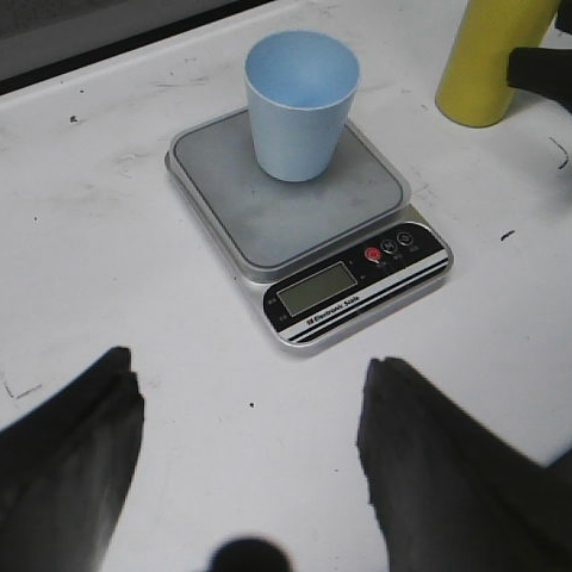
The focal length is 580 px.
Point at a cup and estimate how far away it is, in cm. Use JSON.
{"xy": [302, 74], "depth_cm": 41.4}
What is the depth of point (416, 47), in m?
0.58
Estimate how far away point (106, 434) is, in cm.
9.6
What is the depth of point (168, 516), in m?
0.34
